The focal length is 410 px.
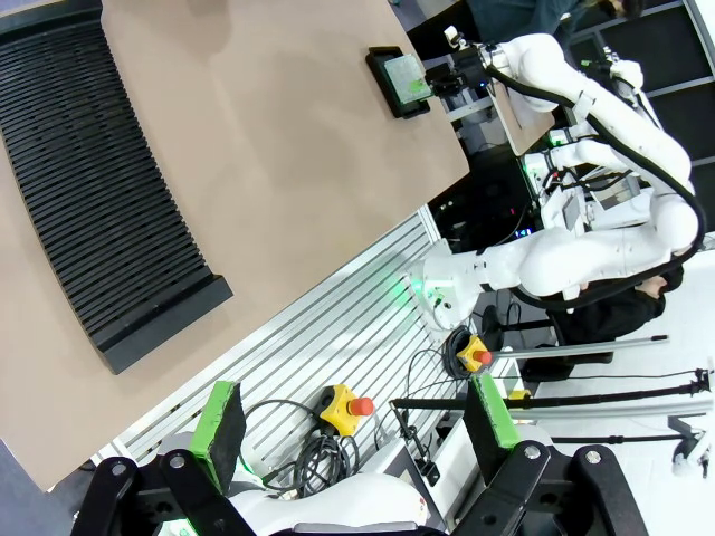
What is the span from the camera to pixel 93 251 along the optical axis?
15.48 inches

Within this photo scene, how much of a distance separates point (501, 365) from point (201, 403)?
1026 mm

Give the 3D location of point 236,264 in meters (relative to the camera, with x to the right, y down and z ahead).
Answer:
(-0.170, -0.014, 0.555)

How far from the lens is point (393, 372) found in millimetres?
969

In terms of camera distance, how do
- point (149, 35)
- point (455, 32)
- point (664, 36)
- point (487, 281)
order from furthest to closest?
point (664, 36), point (487, 281), point (455, 32), point (149, 35)

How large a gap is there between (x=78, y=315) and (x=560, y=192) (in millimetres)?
2426

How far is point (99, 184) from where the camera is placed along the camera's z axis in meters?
0.406

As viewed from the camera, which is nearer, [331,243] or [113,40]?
[113,40]

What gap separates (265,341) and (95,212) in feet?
1.349

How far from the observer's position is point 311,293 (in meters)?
0.832

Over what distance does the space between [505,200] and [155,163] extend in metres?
2.060

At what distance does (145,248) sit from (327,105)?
465 mm

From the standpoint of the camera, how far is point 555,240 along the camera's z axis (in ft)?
2.822

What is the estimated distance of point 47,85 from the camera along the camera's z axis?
35.7 cm

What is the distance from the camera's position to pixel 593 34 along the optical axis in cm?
331.1

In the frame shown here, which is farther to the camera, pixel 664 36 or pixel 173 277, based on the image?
pixel 664 36

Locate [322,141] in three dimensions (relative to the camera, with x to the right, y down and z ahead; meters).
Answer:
(-0.063, -0.243, 0.714)

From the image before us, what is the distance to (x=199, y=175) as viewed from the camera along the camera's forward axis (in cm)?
53.0

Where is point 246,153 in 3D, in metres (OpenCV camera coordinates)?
(-0.171, -0.186, 0.593)

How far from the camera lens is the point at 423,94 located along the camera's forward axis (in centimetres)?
91.1

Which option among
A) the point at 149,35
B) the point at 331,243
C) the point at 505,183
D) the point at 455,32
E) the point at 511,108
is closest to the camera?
the point at 149,35

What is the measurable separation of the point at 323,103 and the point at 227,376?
536 mm

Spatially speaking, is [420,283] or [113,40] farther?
[420,283]
